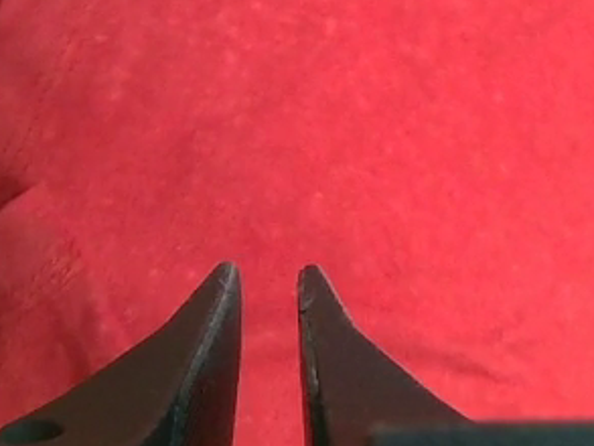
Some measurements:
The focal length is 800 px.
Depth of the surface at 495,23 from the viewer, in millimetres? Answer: 306 millimetres or so.
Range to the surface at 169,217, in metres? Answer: Estimated at 0.237 metres.
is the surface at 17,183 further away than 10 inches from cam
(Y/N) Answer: N
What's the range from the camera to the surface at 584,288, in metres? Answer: 0.332 metres or so.
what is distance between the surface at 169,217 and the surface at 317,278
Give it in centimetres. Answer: Around 10.6 centimetres.
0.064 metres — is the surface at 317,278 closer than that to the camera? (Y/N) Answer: N
